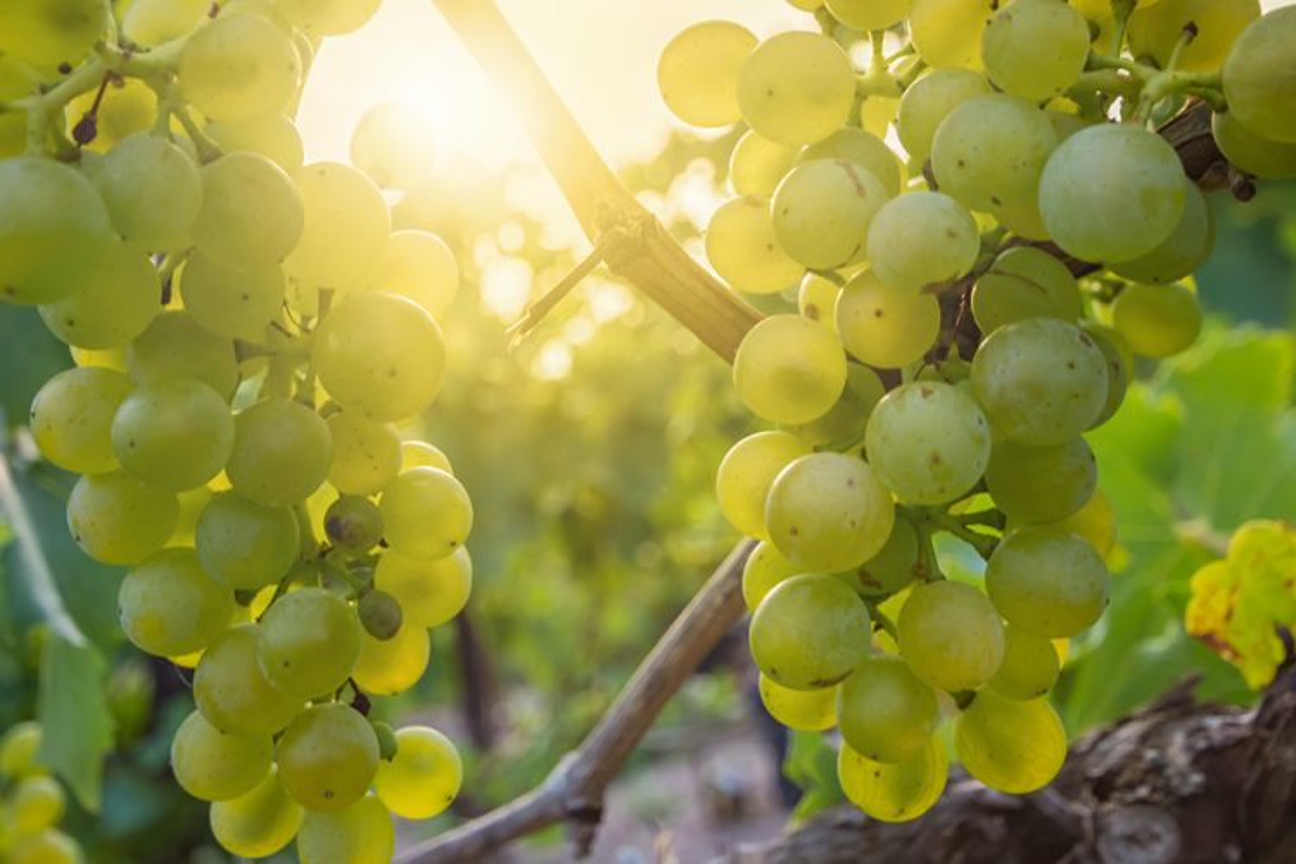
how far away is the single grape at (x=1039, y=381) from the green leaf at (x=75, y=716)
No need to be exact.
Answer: Around 29 cm
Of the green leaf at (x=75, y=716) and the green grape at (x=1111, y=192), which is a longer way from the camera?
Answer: The green leaf
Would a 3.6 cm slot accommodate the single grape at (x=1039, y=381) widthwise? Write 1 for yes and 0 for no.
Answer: 1
